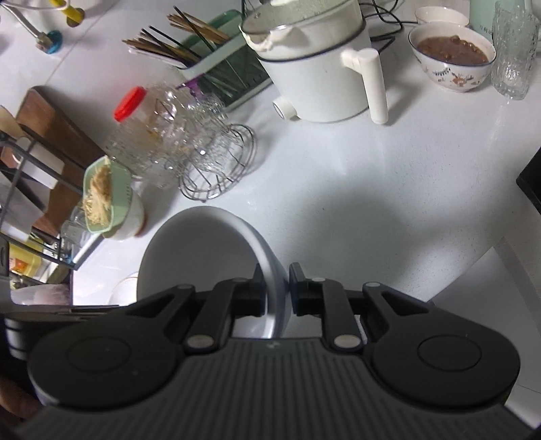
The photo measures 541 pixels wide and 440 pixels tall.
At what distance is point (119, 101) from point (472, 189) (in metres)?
0.687

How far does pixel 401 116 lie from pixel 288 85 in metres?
0.174

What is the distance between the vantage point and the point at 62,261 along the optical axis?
1.703 ft

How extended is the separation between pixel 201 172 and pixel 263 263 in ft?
1.240

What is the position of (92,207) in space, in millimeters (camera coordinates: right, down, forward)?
(-360, 1, 401)

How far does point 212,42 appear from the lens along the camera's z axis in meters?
0.377

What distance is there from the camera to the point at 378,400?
35 millimetres

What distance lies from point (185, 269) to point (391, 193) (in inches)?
9.69

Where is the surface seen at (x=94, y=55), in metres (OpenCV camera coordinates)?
(-0.392, -0.328, 0.361)

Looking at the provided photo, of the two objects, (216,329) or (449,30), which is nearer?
(216,329)

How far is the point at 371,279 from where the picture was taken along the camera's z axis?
0.254 metres

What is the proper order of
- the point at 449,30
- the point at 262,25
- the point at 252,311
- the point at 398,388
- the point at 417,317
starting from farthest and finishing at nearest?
the point at 449,30 > the point at 262,25 > the point at 252,311 > the point at 417,317 > the point at 398,388

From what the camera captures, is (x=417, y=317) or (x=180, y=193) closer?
(x=417, y=317)

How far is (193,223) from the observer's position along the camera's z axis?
158 millimetres

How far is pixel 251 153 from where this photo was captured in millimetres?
414

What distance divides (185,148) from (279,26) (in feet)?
0.676

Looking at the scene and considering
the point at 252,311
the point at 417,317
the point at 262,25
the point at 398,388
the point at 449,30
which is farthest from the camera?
the point at 449,30

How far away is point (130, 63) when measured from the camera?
416 millimetres

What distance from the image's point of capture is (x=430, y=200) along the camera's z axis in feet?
0.849

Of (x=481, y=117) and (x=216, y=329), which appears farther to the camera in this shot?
(x=481, y=117)

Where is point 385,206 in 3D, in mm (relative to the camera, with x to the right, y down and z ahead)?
(134, 0, 282)

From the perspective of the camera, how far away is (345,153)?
339mm

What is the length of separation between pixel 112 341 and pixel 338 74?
13.38 inches
